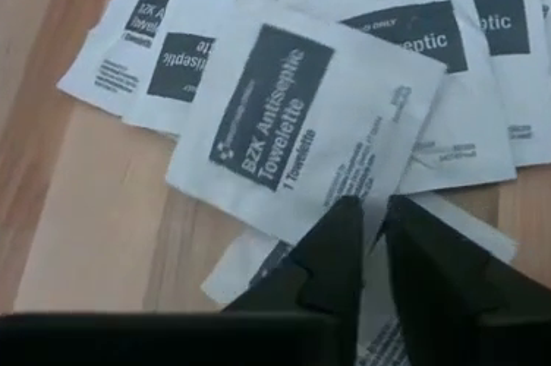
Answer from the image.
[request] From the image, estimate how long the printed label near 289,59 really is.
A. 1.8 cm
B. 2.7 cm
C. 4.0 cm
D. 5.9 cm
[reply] C
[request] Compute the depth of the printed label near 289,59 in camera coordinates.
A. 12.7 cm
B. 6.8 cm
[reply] A
